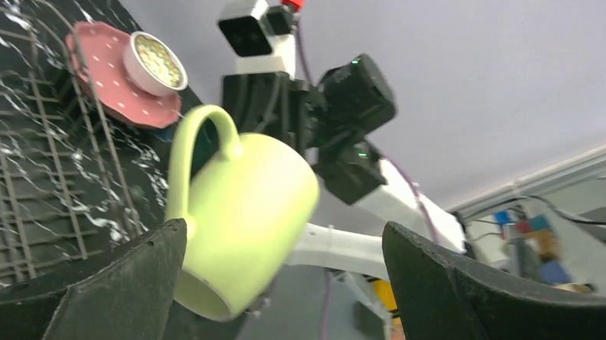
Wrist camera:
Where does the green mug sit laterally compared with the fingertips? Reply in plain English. 0.02 m left or so.
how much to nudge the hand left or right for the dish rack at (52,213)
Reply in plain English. From here, 0.29 m left.
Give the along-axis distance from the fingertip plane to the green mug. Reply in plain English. Roughly 0.03 m ahead of the tips.
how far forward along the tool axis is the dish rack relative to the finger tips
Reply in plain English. Something like 0.16 m.
